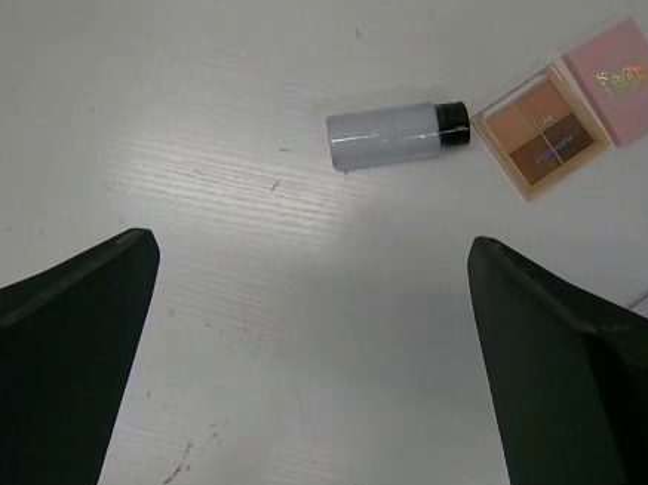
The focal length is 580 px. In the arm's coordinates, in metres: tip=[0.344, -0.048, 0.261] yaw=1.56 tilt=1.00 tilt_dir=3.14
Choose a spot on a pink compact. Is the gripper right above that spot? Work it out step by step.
Pink compact: pixel (617, 70)
Going straight down, the gripper lands at: (328, 247)
Error right in the image ≈ 0.194 m
Error up in the image ≈ 0.120 m
Image right, in the arm's axes = (cos(yaw), sin(yaw)) = (cos(1.56), sin(1.56)) = (0.011, 1.000)
Image up, in the arm's axes = (-sin(yaw), cos(yaw)) = (-1.000, 0.011)
Move = error right × image right + error up × image up = 0.194 × (0.011, 1.000) + 0.120 × (-1.000, 0.011) = (-0.118, 0.195) m
New position = tip + move = (0.344, -0.048) + (-0.118, 0.195) = (0.226, 0.147) m
Distance to move = √((-0.118)² + 0.195²) = 0.228 m
Lined up (within 0.02 m)? 0.228 ≥ 0.02, so no
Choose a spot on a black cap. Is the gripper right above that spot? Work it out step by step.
Black cap: pixel (453, 114)
Going straight down, the gripper lands at: (328, 247)
Error right in the image ≈ 0.079 m
Error up in the image ≈ 0.085 m
Image right, in the arm's axes = (cos(yaw), sin(yaw)) = (cos(1.56), sin(1.56)) = (0.011, 1.000)
Image up, in the arm's axes = (-sin(yaw), cos(yaw)) = (-1.000, 0.011)
Move = error right × image right + error up × image up = 0.079 × (0.011, 1.000) + 0.085 × (-1.000, 0.011) = (-0.084, 0.080) m
New position = tip + move = (0.344, -0.048) + (-0.084, 0.080) = (0.260, 0.032) m
Distance to move = √((-0.084)² + 0.080²) = 0.116 m
Lined up (within 0.02 m)? 0.116 ≥ 0.02, so no
